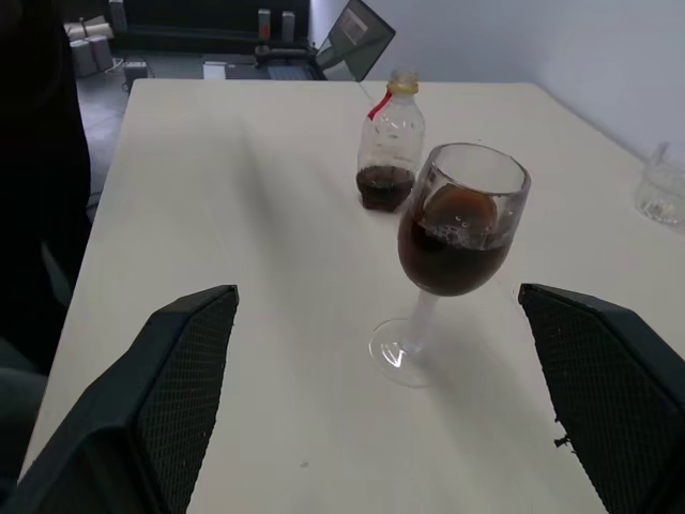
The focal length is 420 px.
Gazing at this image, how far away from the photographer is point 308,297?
387 millimetres

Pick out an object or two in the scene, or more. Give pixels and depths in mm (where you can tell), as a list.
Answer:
- cream tabletop (215, 193): 487 mm
- small clear plastic bottle (391, 145)
- tall clear stemmed wine glass (455, 246)
- little drink (382, 187): 471 mm

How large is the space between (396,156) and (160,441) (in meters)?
0.421

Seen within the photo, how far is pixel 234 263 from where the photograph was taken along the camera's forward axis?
0.408m

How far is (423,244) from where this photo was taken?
0.258m

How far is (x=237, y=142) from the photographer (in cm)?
57.3

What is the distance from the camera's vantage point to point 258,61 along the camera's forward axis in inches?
43.35

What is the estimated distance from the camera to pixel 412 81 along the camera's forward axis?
42.0 centimetres

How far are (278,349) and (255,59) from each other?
1.010m

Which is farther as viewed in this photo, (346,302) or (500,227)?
(346,302)

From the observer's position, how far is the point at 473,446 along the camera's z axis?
0.988ft

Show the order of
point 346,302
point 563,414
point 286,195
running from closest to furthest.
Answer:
point 563,414
point 346,302
point 286,195

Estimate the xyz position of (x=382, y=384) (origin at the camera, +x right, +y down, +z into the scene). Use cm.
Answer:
(3.6, 9.9, 33.0)

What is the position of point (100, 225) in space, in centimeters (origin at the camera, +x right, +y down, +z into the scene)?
(-24.2, -3.3, 42.9)

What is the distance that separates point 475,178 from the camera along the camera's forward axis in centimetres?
25.9

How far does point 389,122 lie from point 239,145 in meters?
0.229

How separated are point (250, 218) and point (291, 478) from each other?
10.64 inches

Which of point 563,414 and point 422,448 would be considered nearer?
point 563,414
